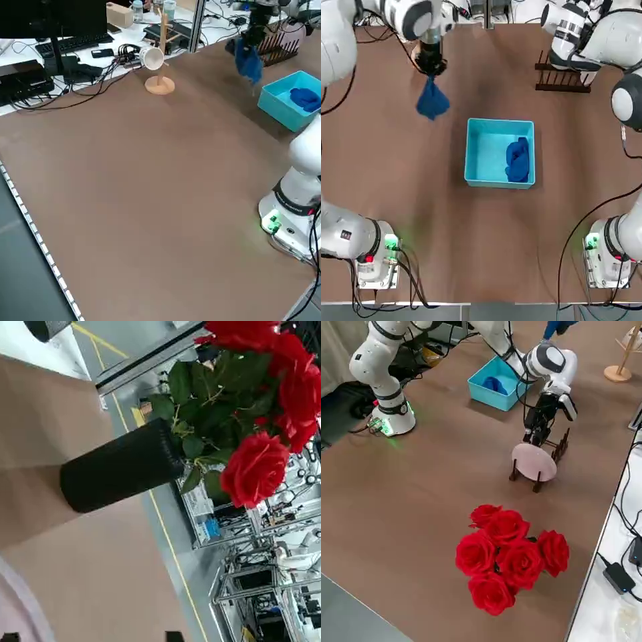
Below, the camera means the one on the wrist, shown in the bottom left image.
How far is the black vase at pixel <121, 466> from my fingertips?
=> About 37.0 centimeters
